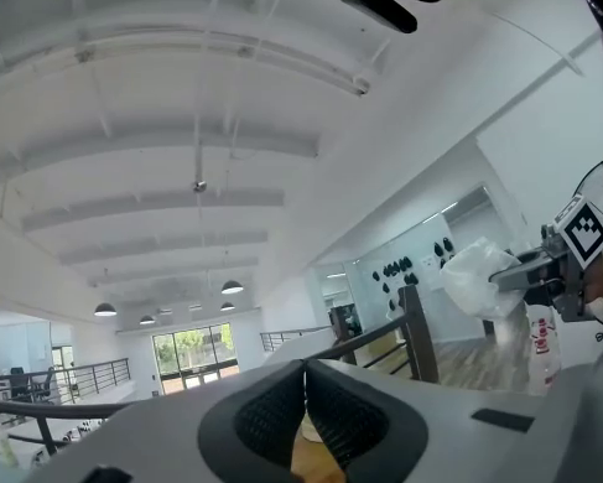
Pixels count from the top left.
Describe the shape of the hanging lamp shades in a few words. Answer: Rounded domes
Depth estimate for the railing at (414, 333), please. Answer: about 1.48 m
If you measured from the camera, would pixel (411, 370) or pixel (157, 280) be closer? Answer: pixel (411, 370)
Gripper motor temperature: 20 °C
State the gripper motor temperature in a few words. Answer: 20 °C
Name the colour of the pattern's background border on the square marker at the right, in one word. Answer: Black
So how far away from us is pixel (391, 302) in this picture? Answer: about 3.84 m
How much is the distance from pixel (152, 302) to the railing at (414, 333)? Answer: about 7.82 m
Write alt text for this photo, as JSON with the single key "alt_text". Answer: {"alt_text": "Wide-angle view from a gripper camera in a bright white room with a beamed ceiling, hanging lamps, dark railings and a large window in the distance."}
